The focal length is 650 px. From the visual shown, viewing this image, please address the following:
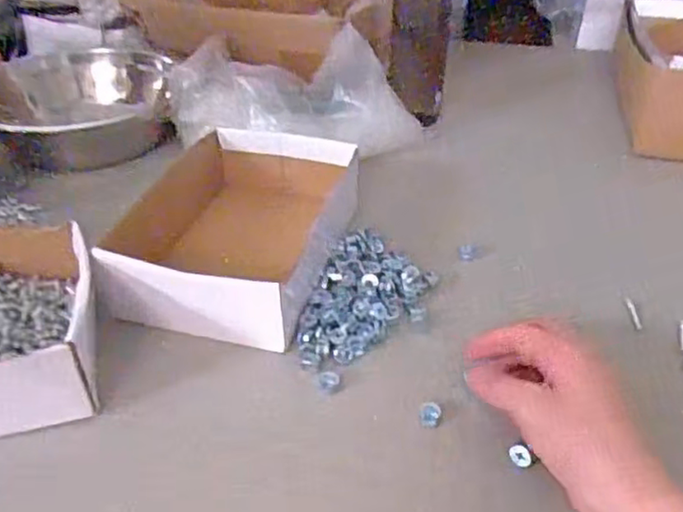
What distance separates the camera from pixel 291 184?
65.7cm

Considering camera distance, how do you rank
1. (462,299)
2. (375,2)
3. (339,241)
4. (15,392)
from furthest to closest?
1. (375,2)
2. (339,241)
3. (462,299)
4. (15,392)

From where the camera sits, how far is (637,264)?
1.896 ft

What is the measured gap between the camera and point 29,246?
0.556m

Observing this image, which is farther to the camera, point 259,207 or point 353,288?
point 259,207

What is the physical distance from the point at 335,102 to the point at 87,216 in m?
0.292

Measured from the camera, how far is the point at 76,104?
0.795m

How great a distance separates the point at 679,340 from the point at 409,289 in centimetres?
20.9

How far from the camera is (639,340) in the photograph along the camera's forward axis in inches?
19.61

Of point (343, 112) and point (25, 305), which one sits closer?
point (25, 305)

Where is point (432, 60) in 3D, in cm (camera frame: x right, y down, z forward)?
(10.5, -22.7, 75.2)

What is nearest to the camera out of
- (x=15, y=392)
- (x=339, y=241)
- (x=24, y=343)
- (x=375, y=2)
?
(x=15, y=392)

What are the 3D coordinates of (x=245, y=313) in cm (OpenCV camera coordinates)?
(-7.1, 4.3, 48.1)

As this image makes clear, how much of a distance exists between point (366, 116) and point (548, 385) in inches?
16.05

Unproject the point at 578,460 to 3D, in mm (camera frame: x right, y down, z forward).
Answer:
(130, 112, 356)

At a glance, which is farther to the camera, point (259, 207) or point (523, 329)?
point (259, 207)

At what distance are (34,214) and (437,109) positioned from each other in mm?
461

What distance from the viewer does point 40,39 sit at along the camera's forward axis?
0.942 meters

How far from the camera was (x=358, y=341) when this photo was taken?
49.0 cm

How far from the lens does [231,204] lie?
643 millimetres

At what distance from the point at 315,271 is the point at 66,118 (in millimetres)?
431

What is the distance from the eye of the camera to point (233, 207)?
0.643 metres
